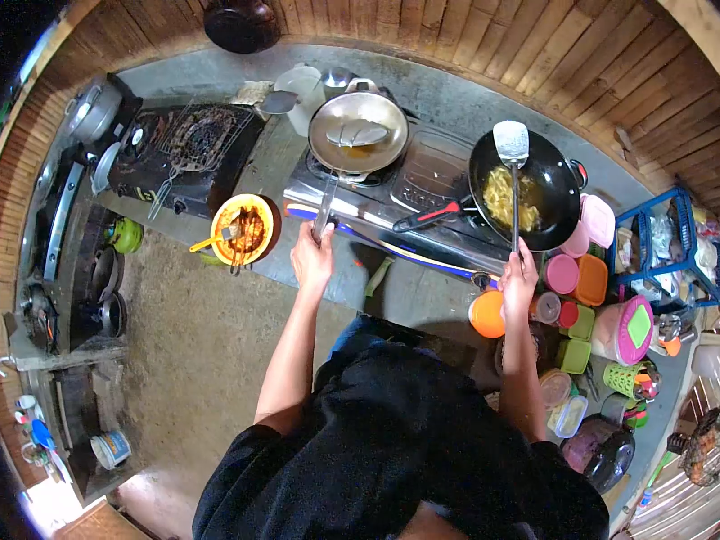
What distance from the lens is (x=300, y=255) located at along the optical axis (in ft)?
1.56

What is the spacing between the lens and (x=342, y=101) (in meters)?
0.59

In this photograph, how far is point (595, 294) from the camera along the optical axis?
61.8cm

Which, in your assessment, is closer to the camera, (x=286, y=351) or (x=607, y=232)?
(x=286, y=351)

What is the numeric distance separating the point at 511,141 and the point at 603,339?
2.193 ft

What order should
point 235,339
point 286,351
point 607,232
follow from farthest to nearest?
point 235,339, point 607,232, point 286,351

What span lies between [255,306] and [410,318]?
0.99 m

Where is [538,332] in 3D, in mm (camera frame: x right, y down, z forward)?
(539, 189, 699)

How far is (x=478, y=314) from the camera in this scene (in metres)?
0.66

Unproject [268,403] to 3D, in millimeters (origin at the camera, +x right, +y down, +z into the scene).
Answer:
(-142, 198, 366)

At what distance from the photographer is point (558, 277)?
62.6cm

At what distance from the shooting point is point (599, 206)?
635 millimetres

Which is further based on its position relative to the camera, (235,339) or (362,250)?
(235,339)

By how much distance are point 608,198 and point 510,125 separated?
564 millimetres

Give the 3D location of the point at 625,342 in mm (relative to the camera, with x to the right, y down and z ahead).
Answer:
(761, 205, 496)

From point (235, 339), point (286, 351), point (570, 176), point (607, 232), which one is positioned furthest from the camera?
point (235, 339)

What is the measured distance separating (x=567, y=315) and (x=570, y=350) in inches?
5.06

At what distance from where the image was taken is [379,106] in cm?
60.4

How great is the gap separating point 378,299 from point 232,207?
20.73 inches

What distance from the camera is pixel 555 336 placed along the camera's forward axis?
66.8 cm

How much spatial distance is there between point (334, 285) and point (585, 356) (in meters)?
0.82

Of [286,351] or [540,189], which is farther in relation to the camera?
[540,189]

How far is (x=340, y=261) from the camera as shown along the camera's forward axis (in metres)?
0.77
